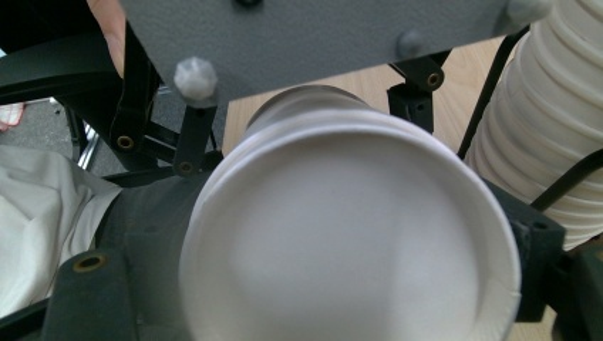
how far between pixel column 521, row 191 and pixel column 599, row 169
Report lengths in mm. 37
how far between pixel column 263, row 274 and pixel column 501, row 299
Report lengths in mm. 50
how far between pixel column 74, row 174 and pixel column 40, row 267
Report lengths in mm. 145
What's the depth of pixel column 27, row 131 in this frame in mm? 1298
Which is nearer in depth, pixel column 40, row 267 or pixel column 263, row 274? pixel column 263, row 274
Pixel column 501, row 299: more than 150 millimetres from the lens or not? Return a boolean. False
